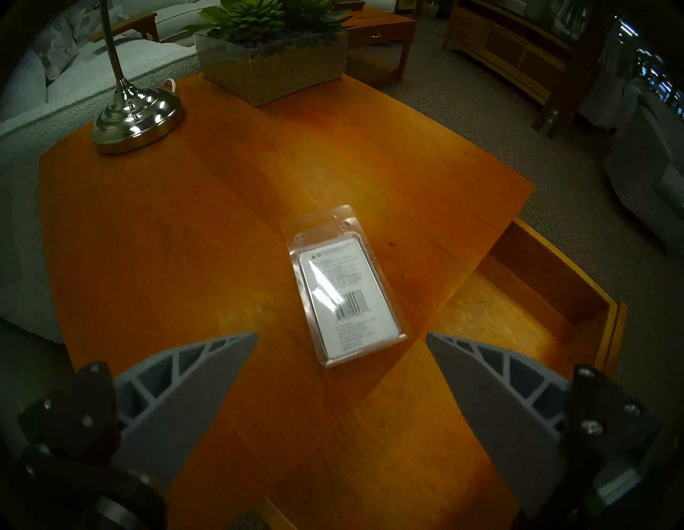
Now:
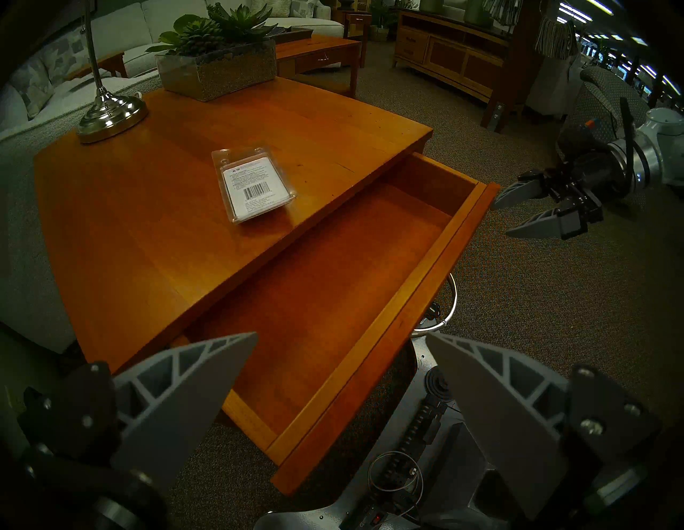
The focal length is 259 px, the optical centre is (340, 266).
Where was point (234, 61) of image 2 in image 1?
[296, 56]
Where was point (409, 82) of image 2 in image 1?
[460, 67]
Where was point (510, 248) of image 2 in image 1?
hidden
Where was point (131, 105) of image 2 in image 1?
[163, 104]
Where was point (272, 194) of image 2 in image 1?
[371, 317]
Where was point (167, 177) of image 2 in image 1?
[219, 243]
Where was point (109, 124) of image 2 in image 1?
[135, 132]
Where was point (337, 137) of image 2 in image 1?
[430, 193]
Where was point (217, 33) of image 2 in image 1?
[279, 17]
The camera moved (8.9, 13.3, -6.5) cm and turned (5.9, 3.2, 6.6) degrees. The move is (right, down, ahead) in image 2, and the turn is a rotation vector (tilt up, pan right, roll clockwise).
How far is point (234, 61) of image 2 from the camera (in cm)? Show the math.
In image 1: (296, 56)
Lens distortion: too large to triangulate
Depth ≈ 45.8 cm
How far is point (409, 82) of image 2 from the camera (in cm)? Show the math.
In image 1: (460, 67)
Lens distortion: too large to triangulate
Depth ≈ 249.4 cm
